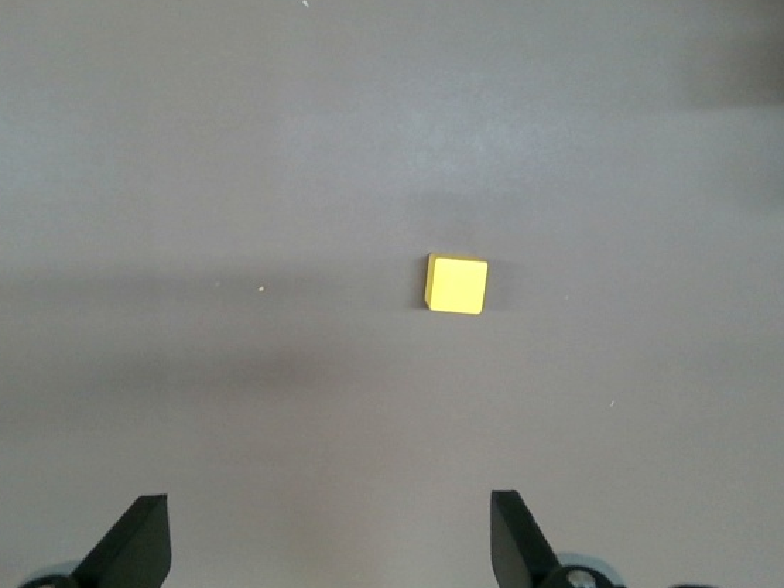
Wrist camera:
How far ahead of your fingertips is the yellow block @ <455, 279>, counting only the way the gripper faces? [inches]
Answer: Close to 14.1 inches.
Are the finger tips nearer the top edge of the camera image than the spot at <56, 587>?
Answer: Yes.
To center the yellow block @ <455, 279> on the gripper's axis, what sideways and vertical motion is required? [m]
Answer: Shift 0.098 metres right and 0.041 metres up.
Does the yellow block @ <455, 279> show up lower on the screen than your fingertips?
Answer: No.
